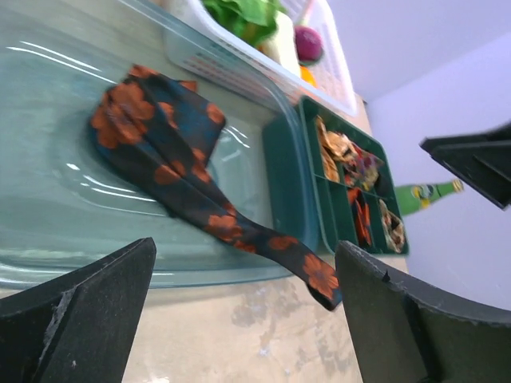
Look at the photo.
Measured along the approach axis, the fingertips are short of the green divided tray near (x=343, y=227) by 8.1 in.
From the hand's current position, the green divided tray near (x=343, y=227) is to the right.
